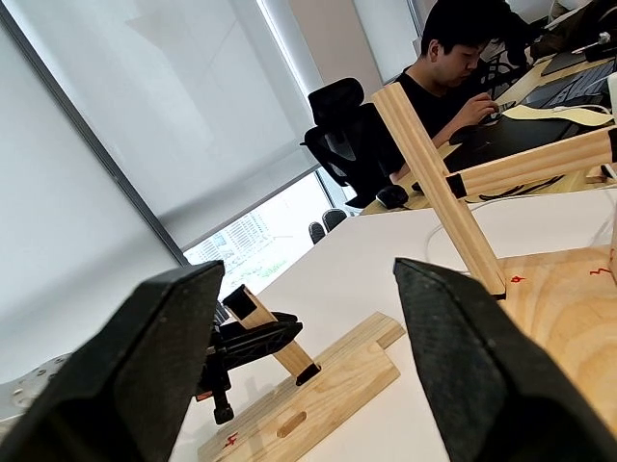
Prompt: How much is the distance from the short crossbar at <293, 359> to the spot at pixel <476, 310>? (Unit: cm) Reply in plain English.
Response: The estimated distance from the spot at pixel <476, 310> to the short crossbar at <293, 359> is 26.6 cm.

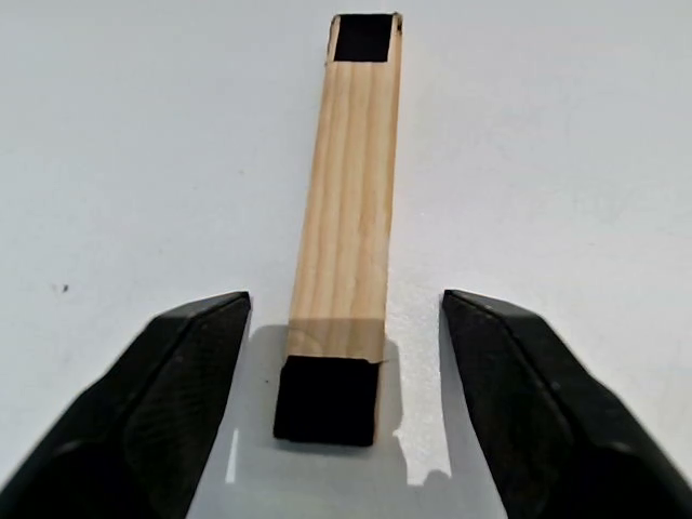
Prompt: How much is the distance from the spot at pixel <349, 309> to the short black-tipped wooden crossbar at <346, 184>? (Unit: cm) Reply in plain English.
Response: The estimated distance from the short black-tipped wooden crossbar at <346, 184> to the spot at pixel <349, 309> is 3.9 cm.

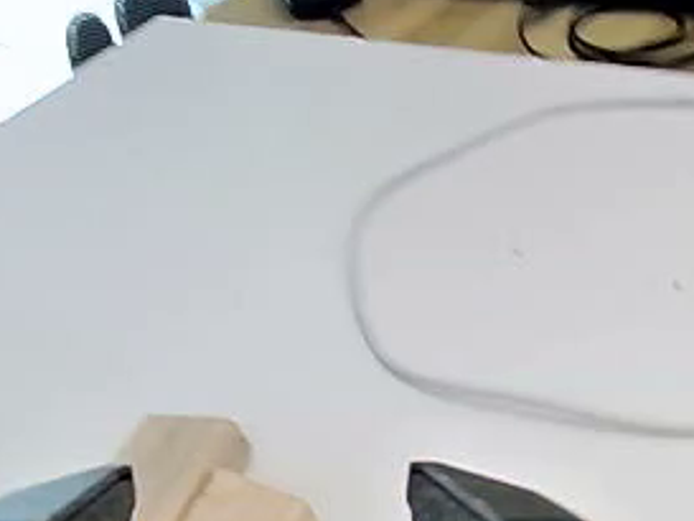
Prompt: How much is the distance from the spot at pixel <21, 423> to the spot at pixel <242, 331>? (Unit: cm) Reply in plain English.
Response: The estimated distance from the spot at pixel <242, 331> to the spot at pixel <21, 423> is 9.5 cm.

